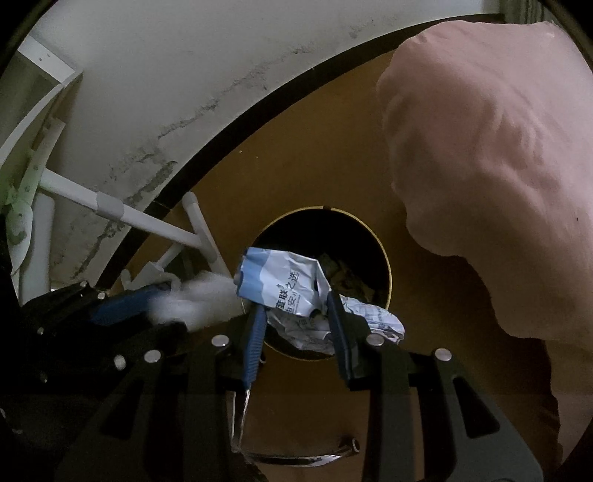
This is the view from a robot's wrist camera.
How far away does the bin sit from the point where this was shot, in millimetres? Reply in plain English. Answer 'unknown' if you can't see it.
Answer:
Measured from the camera, the bin is 299 mm away.
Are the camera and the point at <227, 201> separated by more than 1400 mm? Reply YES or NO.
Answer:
NO
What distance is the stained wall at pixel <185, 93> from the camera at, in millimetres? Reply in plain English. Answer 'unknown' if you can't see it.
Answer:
The camera's distance to the stained wall at pixel <185, 93> comes out to 505 mm.
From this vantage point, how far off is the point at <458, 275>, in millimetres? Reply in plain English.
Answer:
From the lens, the point at <458, 275> is about 424 mm away.
